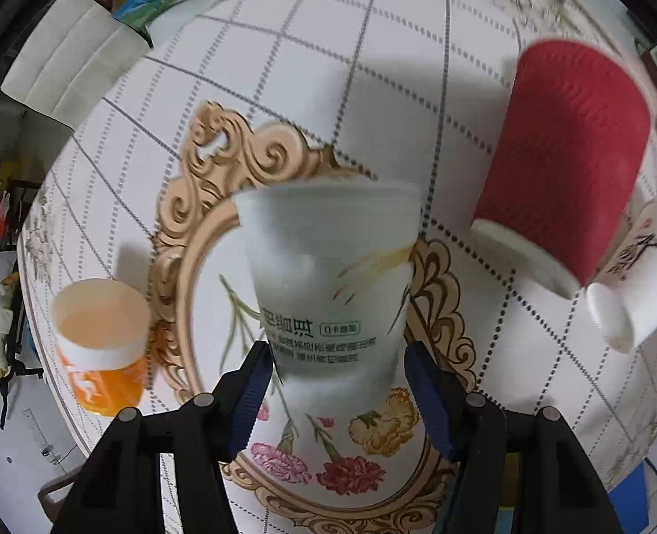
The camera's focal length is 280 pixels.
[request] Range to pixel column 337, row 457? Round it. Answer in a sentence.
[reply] That's 6 inches.
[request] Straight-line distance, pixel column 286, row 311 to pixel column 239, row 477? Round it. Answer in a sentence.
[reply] That's roughly 7 inches.
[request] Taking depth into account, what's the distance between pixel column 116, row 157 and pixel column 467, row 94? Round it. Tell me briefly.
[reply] roughly 10 inches
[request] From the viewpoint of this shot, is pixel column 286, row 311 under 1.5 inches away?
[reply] no
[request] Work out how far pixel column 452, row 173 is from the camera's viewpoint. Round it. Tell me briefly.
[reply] 5 inches or so.
